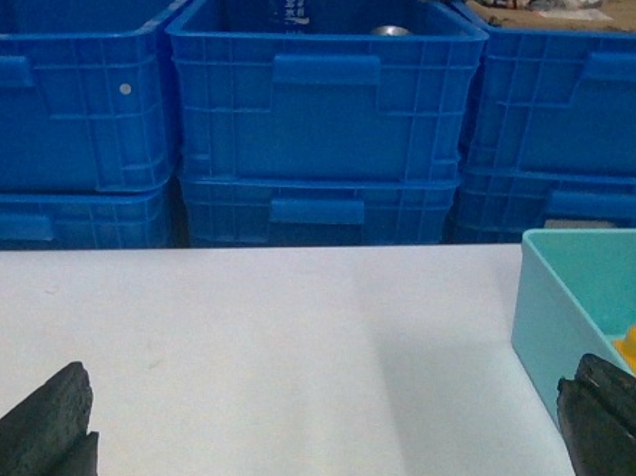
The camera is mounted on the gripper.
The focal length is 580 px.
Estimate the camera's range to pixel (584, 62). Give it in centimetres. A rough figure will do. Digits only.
62
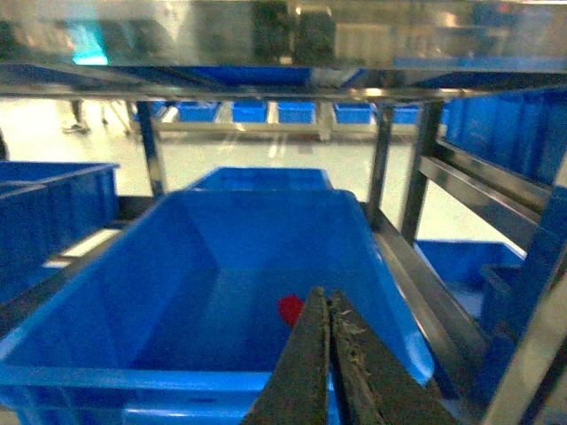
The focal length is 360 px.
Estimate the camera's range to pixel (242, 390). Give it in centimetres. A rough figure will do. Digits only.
23
